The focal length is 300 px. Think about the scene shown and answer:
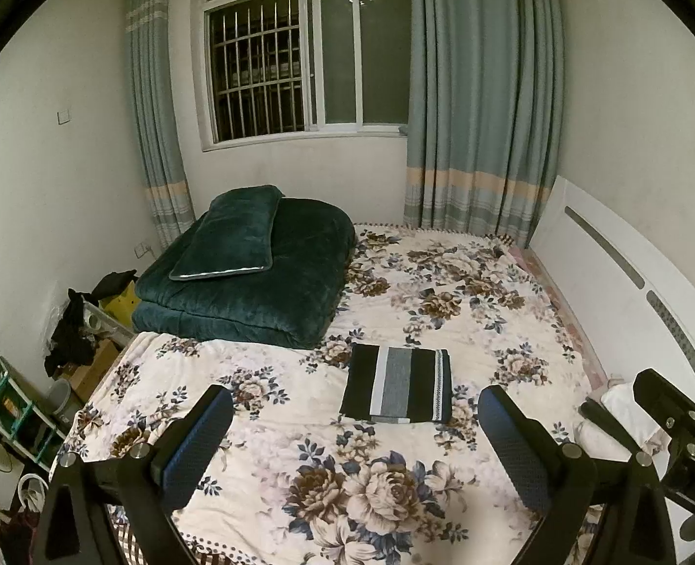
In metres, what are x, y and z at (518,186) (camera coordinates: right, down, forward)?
(1.014, -0.590, 1.495)

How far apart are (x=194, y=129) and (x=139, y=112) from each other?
1.471ft

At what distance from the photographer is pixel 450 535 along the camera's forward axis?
17.69 inches

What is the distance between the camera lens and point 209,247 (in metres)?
1.062

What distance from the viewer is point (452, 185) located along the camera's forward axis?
1.618 metres

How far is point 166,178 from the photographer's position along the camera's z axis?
1693 mm

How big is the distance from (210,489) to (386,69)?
2.050m

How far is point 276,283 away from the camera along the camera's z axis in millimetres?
988

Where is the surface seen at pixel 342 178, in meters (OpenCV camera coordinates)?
(-0.036, -0.643, 1.766)

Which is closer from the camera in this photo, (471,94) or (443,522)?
(443,522)

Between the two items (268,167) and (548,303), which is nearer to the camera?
(548,303)

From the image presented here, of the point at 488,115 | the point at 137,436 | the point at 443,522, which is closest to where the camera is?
the point at 443,522

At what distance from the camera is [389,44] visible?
131.2 cm

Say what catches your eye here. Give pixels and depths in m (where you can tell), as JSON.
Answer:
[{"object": "floral bedsheet", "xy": [331, 485], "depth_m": 0.581}, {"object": "shelf", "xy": [6, 407]}]

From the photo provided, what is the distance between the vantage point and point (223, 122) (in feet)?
5.868

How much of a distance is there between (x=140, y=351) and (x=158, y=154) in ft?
4.665

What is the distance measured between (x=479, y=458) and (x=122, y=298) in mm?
1900

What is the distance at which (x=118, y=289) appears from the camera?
1407 millimetres
